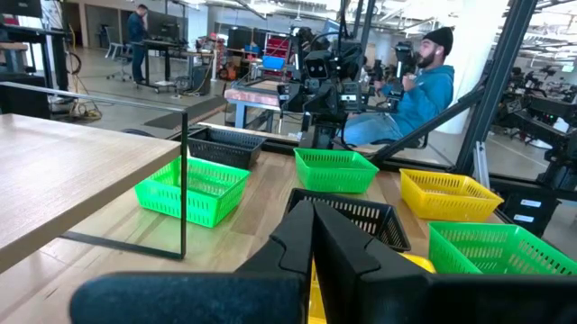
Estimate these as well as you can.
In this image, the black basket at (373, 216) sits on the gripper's right.
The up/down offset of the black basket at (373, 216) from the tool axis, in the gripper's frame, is 18.4 centimetres down.
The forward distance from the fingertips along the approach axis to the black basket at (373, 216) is 31.9 centimetres.
